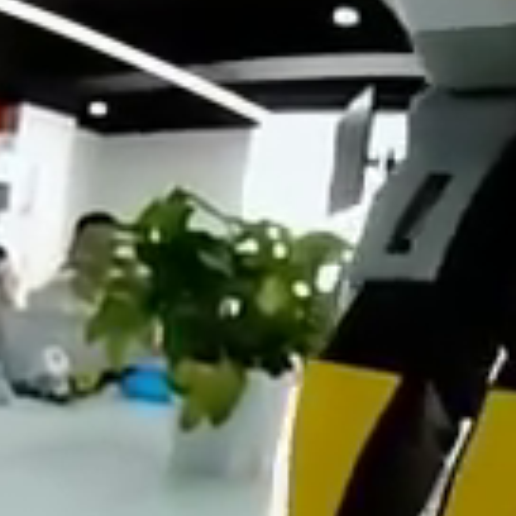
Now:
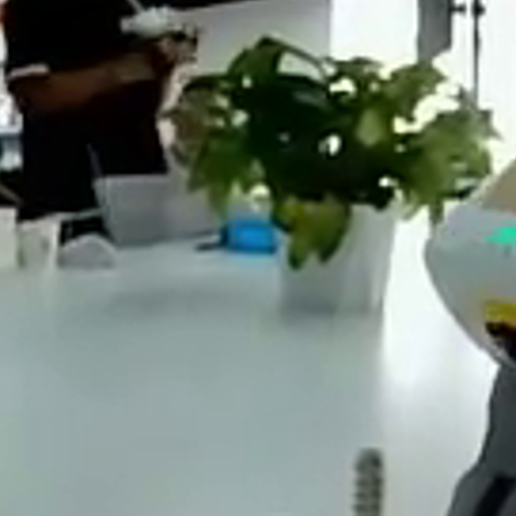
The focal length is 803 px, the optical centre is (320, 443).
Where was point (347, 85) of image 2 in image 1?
[252, 246]
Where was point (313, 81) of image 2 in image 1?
[219, 240]
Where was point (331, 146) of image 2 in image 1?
[232, 308]
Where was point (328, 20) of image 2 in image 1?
[243, 163]
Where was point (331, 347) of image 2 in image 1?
out of view
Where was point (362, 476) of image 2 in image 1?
out of view
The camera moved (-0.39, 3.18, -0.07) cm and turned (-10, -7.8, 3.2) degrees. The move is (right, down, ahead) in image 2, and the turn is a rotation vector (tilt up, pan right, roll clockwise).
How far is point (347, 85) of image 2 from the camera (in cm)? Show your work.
Same point in image 1: (252, 246)
Lens distortion: too large to triangulate
Depth by eye ≈ 82.7 cm
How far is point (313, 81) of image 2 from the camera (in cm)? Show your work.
Same point in image 1: (219, 240)
Lens distortion: too large to triangulate
Depth by eye ≈ 83.6 cm
